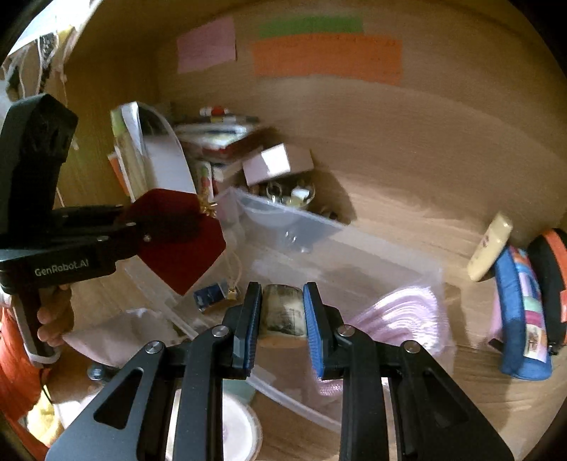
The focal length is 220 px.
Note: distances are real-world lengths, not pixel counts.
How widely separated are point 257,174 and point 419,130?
217 millimetres

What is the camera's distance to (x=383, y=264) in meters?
0.20

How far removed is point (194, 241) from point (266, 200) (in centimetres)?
11.6

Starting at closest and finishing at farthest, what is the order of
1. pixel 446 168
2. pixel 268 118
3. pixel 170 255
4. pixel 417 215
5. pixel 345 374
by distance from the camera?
pixel 345 374
pixel 170 255
pixel 446 168
pixel 417 215
pixel 268 118

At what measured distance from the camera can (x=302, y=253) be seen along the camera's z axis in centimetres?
27.0

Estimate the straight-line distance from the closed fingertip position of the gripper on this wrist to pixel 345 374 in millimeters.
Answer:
71

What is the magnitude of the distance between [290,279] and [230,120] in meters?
0.23

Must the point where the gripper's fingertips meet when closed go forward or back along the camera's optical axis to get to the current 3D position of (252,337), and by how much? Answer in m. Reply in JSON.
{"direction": "back", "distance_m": 0.050}

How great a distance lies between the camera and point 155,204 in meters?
0.14

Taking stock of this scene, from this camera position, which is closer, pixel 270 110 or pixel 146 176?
pixel 270 110

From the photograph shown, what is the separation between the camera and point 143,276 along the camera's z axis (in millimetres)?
179

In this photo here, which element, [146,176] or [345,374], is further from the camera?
[146,176]

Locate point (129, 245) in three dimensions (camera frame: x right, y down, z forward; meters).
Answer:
(-0.085, 0.006, 0.104)

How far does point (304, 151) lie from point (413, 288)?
0.755 feet

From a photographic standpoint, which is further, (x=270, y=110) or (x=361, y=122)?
(x=270, y=110)

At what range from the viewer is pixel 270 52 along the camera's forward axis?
228mm

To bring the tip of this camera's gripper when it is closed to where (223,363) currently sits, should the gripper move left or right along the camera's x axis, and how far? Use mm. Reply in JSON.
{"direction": "left", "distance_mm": 21}

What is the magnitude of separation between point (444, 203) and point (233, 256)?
0.983 ft

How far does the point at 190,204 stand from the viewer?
148mm

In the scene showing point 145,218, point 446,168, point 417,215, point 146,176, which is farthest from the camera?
point 146,176

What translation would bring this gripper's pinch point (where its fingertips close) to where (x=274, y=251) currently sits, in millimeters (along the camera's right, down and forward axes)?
(-9, -16, 158)

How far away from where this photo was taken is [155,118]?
0.692 ft

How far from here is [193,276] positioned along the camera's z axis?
158 millimetres

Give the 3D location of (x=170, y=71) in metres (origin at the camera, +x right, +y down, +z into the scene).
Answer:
(-0.221, -0.334, 0.309)

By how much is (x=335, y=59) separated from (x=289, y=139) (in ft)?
0.46

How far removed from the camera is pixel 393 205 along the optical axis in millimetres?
283

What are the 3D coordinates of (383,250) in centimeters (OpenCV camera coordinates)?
(9.7, 1.4, 18.9)
